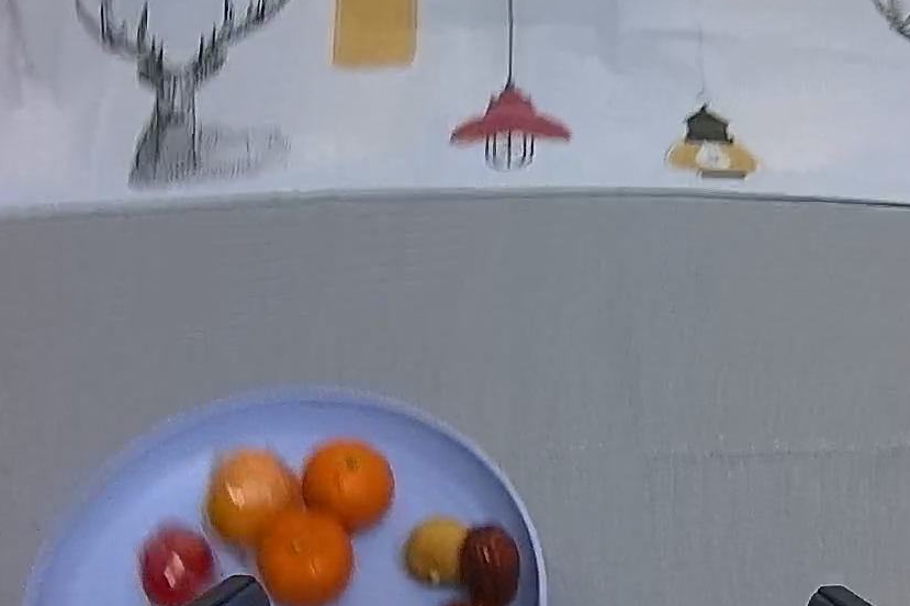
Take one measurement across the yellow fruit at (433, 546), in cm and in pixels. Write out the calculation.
Actual size ≈ 2.5 cm
Opposite edges: (426, 582), (440, 516)
Apparent size = √((440 - 426)² + (582 - 516)²) = 67 px
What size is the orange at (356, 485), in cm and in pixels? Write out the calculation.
Actual size ≈ 3.7 cm
Opposite edges: (309, 458), (388, 504)
Apparent size = √((388 - 309)² + (504 - 458)²) = 91 px
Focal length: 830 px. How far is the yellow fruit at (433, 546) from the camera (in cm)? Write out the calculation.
Depth = focal length · actual size / apparent size = 830 · 2.5 / 67 = 31.0 cm
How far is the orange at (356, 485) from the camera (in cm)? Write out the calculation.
Depth = focal length · actual size / apparent size = 830 · 3.7 / 91 = 33.7 cm
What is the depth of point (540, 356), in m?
0.41
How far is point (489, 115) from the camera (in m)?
0.55
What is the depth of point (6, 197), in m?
0.51
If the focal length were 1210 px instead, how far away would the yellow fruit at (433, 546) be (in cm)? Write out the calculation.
Depth = focal length · actual size / apparent size = 1210 · 2.5 / 67 = 45.1 cm
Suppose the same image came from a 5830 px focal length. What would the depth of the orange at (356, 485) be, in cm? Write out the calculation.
Depth = focal length · actual size / apparent size = 5830 · 3.7 / 91 = 237.0 cm
